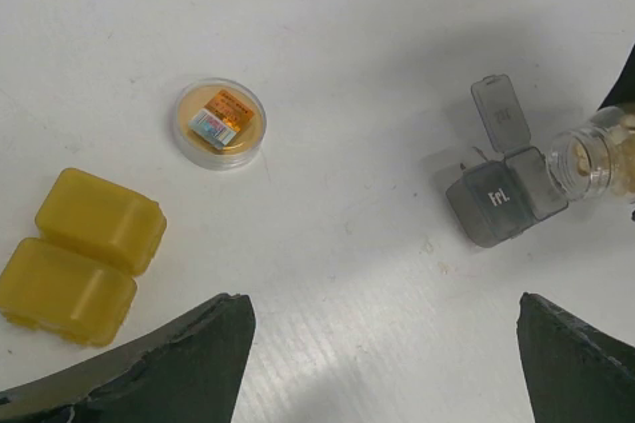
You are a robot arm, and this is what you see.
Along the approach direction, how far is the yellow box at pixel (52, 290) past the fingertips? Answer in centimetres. 1.7 cm.
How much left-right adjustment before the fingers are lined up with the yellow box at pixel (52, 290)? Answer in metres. Left: 0.112 m.
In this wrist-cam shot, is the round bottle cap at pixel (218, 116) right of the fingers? Nope.
